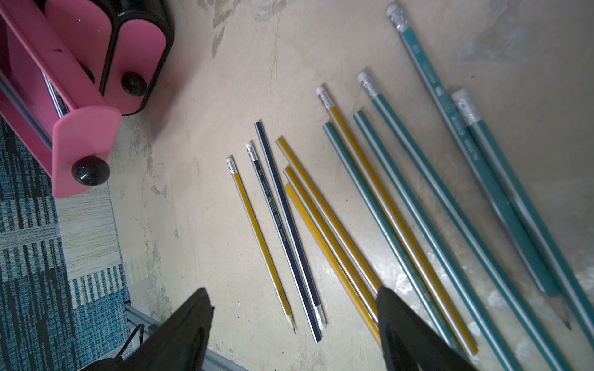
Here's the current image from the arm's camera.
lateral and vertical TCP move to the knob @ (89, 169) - 22 cm left, then 0 cm up
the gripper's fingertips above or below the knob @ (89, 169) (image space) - below
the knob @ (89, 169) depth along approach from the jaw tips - 14 cm
